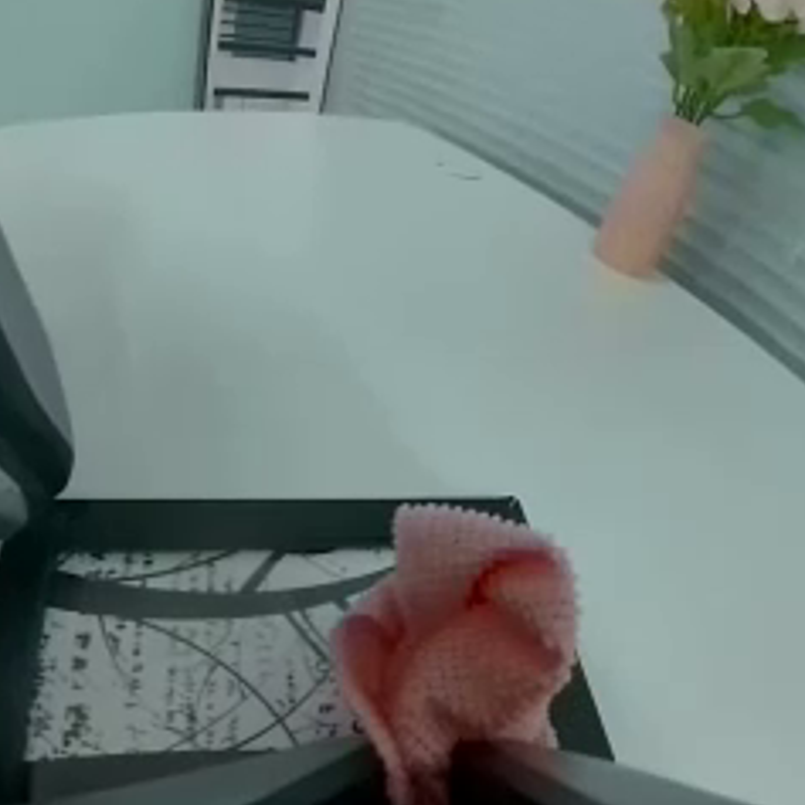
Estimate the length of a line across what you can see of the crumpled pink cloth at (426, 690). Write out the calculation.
True size ≈ 4.9 cm
Edges: (335, 664), (550, 726)
Apparent size = √((550 − 335)² + (726 − 664)²) = 224 px
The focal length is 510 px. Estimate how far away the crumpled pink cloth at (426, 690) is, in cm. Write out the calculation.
Depth = focal length × true size ÷ apparent size = 510 × 4.9 ÷ 224 = 11.2 cm
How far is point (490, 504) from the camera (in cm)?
17.4
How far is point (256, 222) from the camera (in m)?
0.290
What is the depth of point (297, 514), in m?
0.148
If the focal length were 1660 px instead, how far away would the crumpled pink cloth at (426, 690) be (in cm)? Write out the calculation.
Depth = focal length × true size ÷ apparent size = 1660 × 4.9 ÷ 224 = 36.3 cm
